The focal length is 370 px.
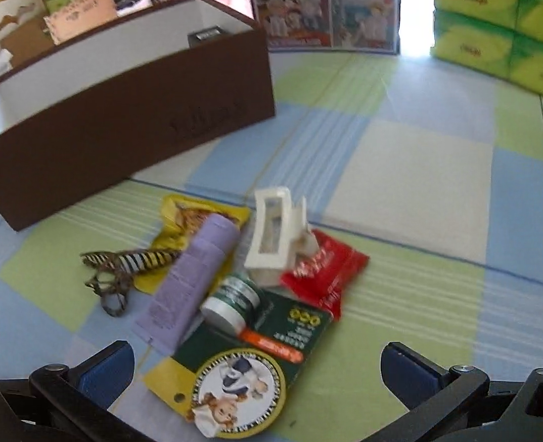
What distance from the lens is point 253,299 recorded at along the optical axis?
0.26m

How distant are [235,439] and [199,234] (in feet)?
0.50

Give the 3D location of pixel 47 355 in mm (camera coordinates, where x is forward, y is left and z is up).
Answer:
(261, 187, -109)

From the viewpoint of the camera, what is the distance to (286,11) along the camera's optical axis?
1.681 feet

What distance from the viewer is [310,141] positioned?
0.41 metres

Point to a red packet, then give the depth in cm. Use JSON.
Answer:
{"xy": [325, 271], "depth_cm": 26.2}

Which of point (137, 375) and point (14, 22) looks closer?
point (137, 375)

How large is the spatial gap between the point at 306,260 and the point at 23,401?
0.22 m

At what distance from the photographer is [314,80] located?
496 millimetres

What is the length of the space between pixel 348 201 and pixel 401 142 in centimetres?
10.9

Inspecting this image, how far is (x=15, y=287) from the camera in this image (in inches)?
12.35

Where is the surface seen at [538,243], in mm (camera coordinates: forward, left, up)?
(284, -245, -15)

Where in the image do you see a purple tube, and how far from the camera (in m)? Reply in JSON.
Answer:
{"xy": [193, 279], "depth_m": 0.272}

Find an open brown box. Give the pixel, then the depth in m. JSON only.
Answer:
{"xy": [138, 127], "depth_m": 0.368}

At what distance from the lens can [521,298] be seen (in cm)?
25.4

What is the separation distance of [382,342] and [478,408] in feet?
0.60

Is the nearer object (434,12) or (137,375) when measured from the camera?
(137,375)

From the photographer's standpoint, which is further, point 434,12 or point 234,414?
point 434,12

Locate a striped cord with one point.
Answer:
(118, 269)

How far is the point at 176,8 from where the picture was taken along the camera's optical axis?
0.51m

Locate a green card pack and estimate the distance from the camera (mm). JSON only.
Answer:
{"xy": [259, 360], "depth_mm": 238}

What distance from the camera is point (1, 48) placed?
1.06m

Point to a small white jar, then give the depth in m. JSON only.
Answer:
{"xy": [234, 299], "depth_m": 0.249}
